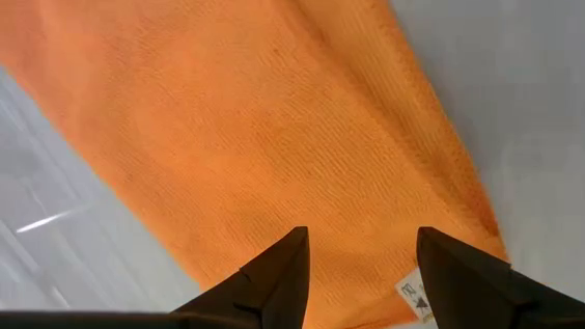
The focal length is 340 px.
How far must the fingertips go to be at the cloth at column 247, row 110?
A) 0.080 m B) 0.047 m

A

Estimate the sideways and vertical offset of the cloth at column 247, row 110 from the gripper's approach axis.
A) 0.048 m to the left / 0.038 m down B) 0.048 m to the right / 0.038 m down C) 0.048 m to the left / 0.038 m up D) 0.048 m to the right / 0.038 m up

C

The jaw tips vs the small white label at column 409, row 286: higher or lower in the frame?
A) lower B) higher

B

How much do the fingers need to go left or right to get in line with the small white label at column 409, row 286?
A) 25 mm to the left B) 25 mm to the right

B

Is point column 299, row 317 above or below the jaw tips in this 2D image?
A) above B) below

B

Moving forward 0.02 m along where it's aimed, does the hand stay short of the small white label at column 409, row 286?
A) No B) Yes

B

